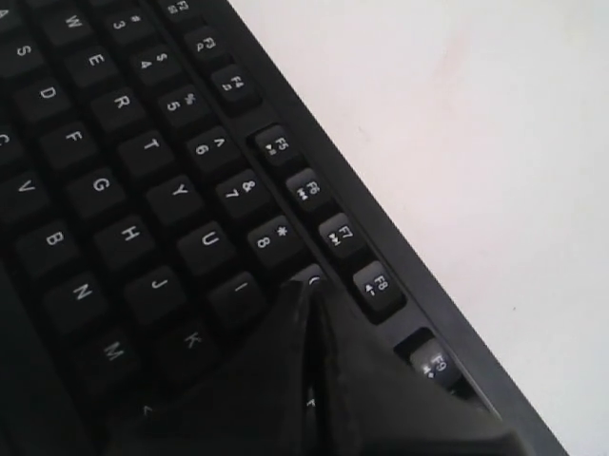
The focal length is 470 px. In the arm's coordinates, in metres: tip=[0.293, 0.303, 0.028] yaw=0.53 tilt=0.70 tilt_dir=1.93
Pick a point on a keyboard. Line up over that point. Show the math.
Keyboard: at (174, 185)
Spot straight below the gripper: (298, 343)
Offset right in the picture ~ -0.040 m
Offset up in the picture ~ 0.047 m
Picture right, in the arm's axes = (cos(yaw), sin(yaw)) = (cos(0.53), sin(0.53)) = (0.863, 0.506)
Picture up, in the arm's axes = (-sin(yaw), cos(yaw)) = (-0.506, 0.863)
Move = offset right * picture right + offset up * picture up = -0.040 * (0.863, 0.506) + 0.047 * (-0.506, 0.863) = (-0.058, 0.020) m
Goal = tip + move = (0.293, 0.303) + (-0.058, 0.020) = (0.235, 0.323) m
Distance to move = sqrt((-0.058)**2 + 0.020**2) = 0.061 m
Lined up before moving (within 0.02 m)? 0.061 >= 0.02, so no
